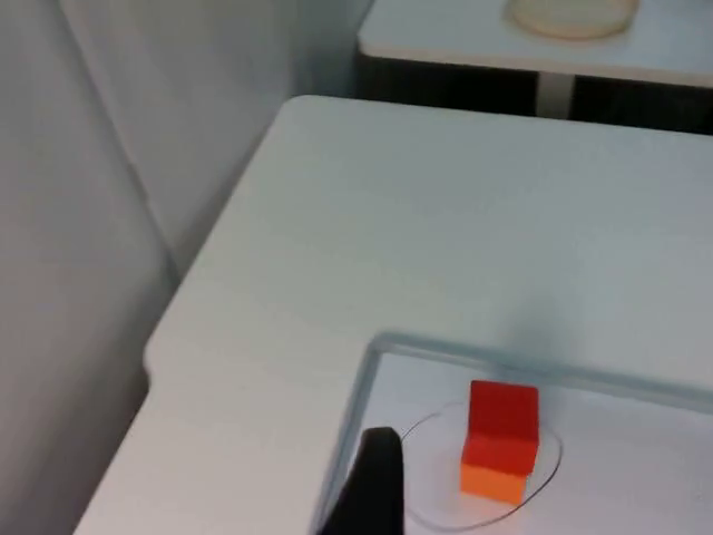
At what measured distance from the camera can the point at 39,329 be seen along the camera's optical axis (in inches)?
23.03

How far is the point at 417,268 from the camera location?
760 mm

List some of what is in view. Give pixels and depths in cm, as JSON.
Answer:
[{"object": "orange cube", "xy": [498, 478], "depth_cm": 53.5}]

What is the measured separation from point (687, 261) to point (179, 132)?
56.4cm

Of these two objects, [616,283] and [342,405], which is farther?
[616,283]

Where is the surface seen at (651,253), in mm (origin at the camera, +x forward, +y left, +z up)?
(744, -314, 28)

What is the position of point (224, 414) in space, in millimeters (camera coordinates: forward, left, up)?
(655, 130, -129)

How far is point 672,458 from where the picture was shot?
58.1cm

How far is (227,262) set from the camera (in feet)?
2.59

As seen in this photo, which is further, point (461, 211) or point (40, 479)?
point (461, 211)

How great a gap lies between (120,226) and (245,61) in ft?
1.00

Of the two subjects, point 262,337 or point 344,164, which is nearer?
point 262,337

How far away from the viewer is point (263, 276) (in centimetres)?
77.0

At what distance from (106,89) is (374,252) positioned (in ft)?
1.07

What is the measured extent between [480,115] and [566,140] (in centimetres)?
12.2

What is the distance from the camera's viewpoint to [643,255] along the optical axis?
0.74 metres

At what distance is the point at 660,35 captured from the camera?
1116 millimetres

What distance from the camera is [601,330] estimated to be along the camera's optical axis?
2.238ft
